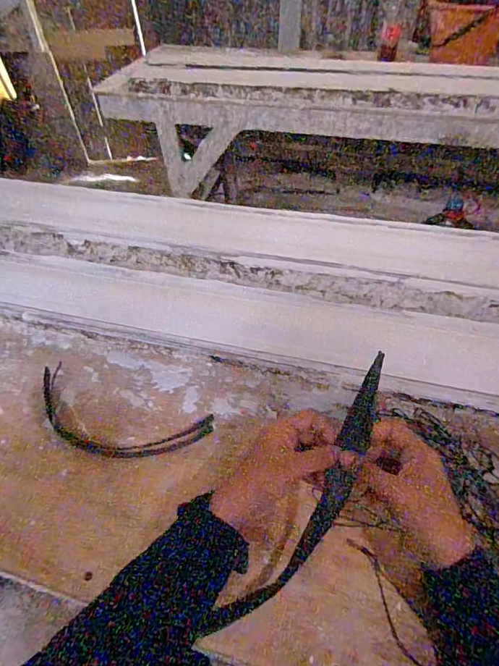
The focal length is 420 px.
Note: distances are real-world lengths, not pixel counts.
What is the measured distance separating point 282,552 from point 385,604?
99mm

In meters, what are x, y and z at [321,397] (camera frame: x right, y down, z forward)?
(0.089, 0.080, 0.517)

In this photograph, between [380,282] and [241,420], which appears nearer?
[241,420]

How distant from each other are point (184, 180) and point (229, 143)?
22.8 cm

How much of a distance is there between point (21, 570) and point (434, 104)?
4.765 feet

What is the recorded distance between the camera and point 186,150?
151.3cm

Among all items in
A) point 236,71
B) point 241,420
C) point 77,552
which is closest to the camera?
point 77,552

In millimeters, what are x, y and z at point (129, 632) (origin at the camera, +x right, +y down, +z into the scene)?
(-99, 248, 347)

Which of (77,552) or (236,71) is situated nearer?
(77,552)

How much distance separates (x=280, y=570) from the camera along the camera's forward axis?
15.29 inches

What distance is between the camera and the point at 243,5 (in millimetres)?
2044

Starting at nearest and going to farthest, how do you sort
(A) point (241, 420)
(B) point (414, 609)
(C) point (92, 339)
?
(B) point (414, 609), (A) point (241, 420), (C) point (92, 339)

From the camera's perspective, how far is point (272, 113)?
1359 mm

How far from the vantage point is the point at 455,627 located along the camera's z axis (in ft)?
1.183

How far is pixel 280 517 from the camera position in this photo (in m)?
0.426

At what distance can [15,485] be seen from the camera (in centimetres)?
46.8

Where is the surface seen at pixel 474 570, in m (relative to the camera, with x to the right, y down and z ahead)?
(0.207, 0.219, 0.386)

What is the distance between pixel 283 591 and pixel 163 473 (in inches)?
6.71

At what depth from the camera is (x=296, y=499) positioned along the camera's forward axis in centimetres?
43.9

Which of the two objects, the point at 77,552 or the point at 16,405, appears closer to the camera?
the point at 77,552

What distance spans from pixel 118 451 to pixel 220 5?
237.0cm

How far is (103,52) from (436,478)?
9.070 ft

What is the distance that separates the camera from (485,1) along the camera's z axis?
1.357 m
